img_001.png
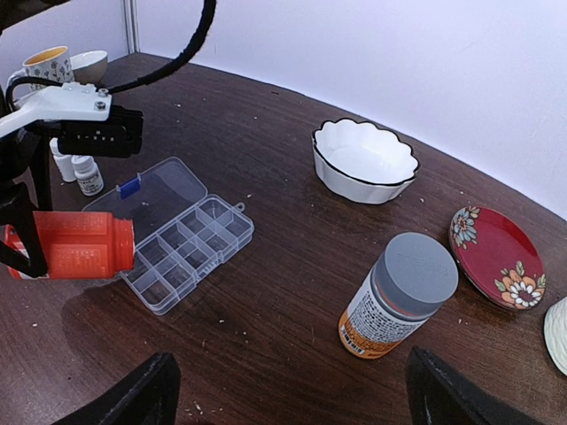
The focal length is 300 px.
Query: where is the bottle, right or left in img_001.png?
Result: left
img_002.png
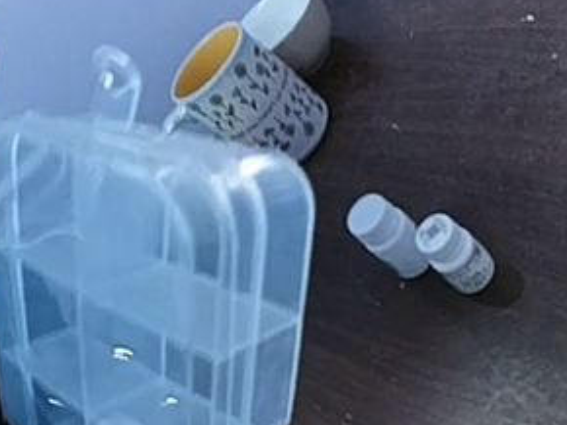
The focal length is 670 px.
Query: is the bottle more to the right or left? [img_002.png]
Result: right
